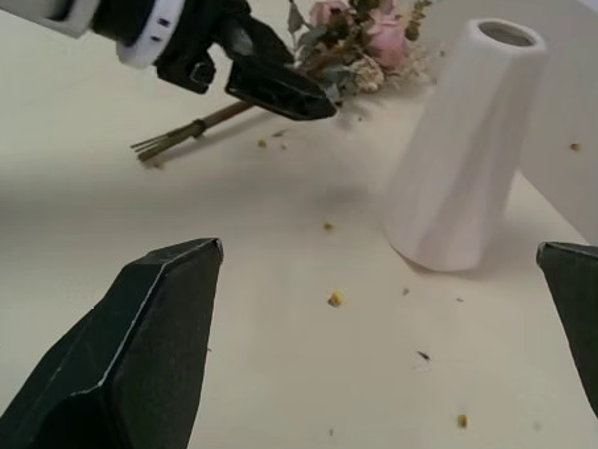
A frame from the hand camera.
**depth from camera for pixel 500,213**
12.2 in

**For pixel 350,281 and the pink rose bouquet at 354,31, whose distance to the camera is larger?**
The pink rose bouquet at 354,31

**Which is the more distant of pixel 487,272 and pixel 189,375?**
Pixel 487,272

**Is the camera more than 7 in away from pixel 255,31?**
Yes

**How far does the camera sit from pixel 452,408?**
10.6 in

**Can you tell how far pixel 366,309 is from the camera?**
12.1 in

